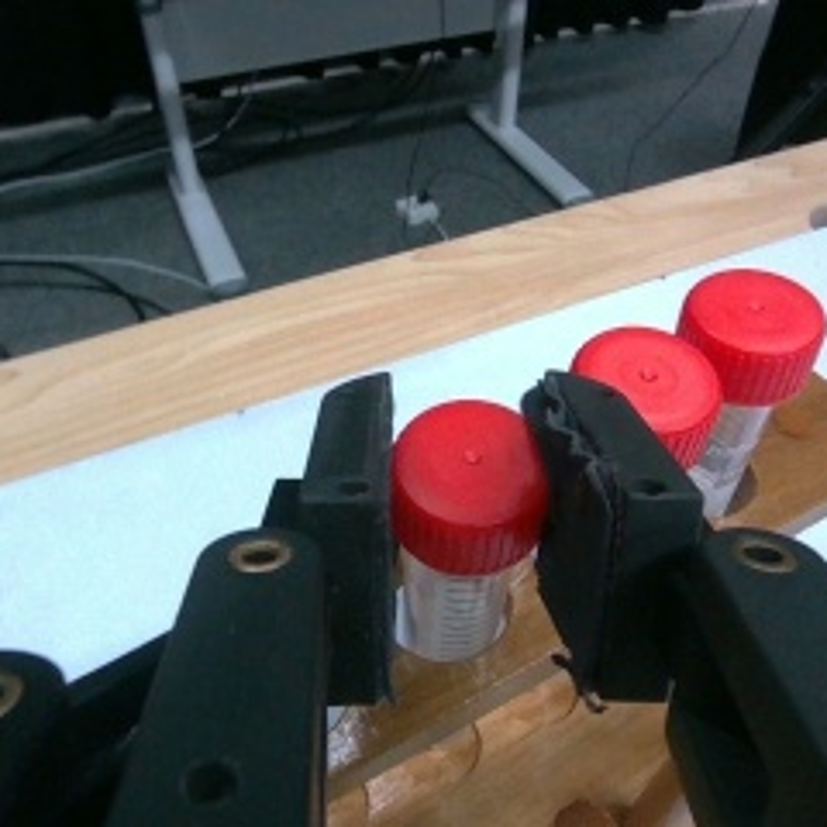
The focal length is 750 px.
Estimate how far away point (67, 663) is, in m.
0.210
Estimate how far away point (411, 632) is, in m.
0.103
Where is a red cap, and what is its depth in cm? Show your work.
Pixel: (470, 484)
Edges: (470, 401), (470, 573)
Size in the image = 573 − 401 = 172 px
Real size ≈ 1.9 cm
Depth = focal length × real size ÷ size in the image = 750 × 1.9 ÷ 172 = 8.3 cm
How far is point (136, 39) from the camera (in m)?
1.792
